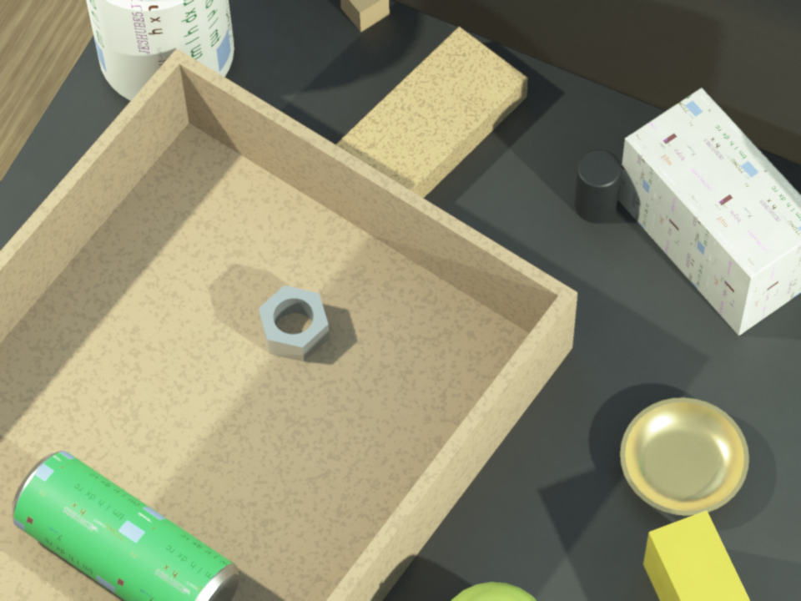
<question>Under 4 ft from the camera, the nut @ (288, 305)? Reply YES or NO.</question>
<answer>NO.</answer>
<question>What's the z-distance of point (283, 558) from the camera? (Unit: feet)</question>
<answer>5.4 ft.</answer>
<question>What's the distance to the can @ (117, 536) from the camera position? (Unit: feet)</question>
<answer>5.2 ft.</answer>
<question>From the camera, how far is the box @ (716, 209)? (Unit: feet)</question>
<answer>5.4 ft.</answer>
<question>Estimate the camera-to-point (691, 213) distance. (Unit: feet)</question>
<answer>5.4 ft.</answer>
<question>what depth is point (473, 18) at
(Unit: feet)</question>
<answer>6.3 ft.</answer>
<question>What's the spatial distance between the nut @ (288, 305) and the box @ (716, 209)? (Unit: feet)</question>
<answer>0.9 ft.</answer>
